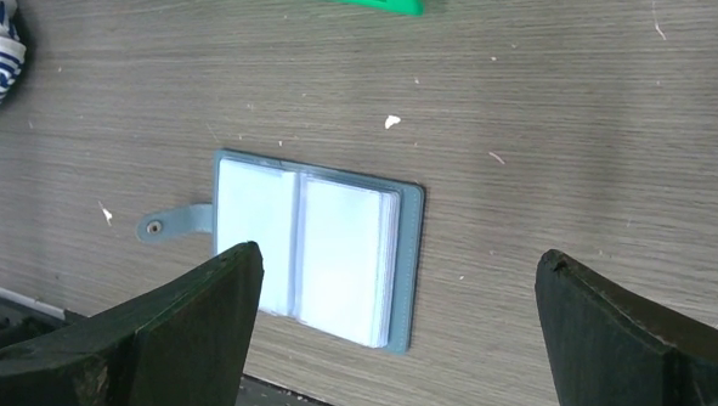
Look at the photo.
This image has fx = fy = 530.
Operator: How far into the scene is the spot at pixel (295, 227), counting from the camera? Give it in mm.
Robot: Maybe 336 mm.
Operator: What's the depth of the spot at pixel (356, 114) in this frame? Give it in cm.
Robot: Maybe 31.0 cm.
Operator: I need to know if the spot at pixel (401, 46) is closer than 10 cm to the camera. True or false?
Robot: false
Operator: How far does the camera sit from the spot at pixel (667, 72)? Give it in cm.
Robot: That's 22.1 cm.
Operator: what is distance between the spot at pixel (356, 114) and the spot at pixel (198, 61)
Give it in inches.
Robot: Just about 5.2 in.
